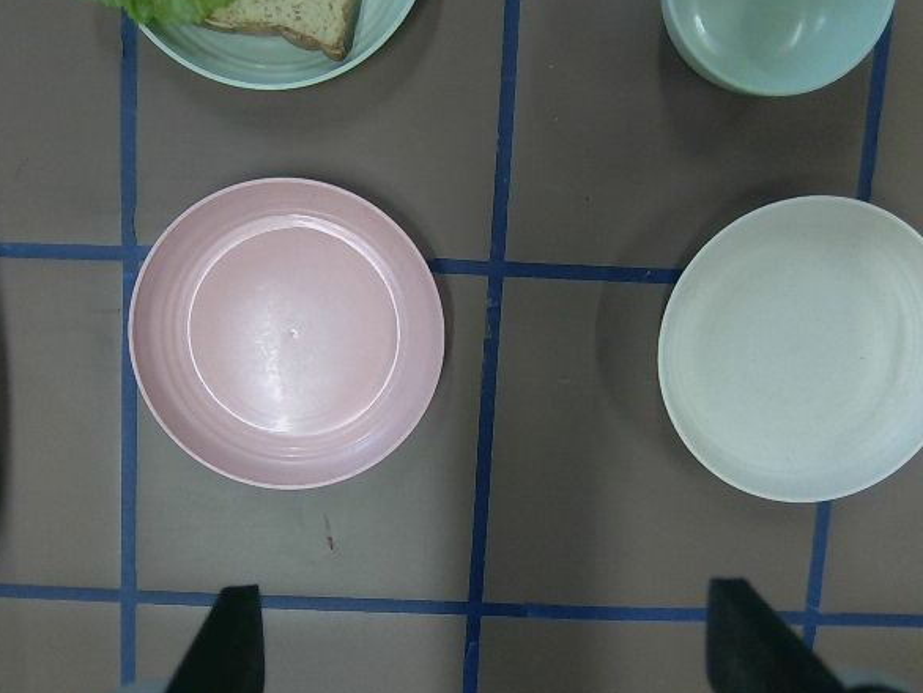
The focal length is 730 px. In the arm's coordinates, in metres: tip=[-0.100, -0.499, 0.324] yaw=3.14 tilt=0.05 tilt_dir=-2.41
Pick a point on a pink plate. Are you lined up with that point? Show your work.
Pink plate: pixel (287, 317)
Going straight down, the gripper lands at: (429, 383)
Gap right in the image ≈ -0.094 m
Gap up in the image ≈ 0.045 m
Image right, in the arm's axes = (cos(yaw), sin(yaw)) = (cos(3.14), sin(3.14)) = (-1.000, 0.002)
Image up, in the arm's axes = (-sin(yaw), cos(yaw)) = (-0.002, -1.000)
Move = gap right × image right + gap up × image up = -0.094 × (-1.000, 0.002) + 0.045 × (-0.002, -1.000) = (0.094, -0.045) m
Goal = tip + move = (-0.100, -0.499) + (0.094, -0.045) = (-0.006, -0.544) m
Distance to move = √(0.094² + (-0.045)²) = 0.104 m
Lined up (within 0.02 m)? 0.104 ≥ 0.02, so no
